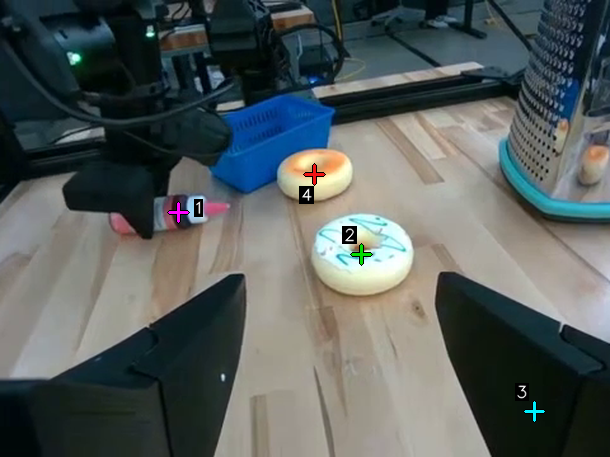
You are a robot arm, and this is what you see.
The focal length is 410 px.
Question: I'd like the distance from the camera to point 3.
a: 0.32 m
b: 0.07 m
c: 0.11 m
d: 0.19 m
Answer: b: 0.07 m

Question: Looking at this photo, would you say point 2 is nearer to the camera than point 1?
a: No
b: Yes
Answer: b: Yes

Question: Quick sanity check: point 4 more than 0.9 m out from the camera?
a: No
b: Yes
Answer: a: No

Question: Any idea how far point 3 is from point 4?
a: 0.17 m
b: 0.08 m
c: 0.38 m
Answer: c: 0.38 m

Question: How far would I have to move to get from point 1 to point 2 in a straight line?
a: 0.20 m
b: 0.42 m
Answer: a: 0.20 m

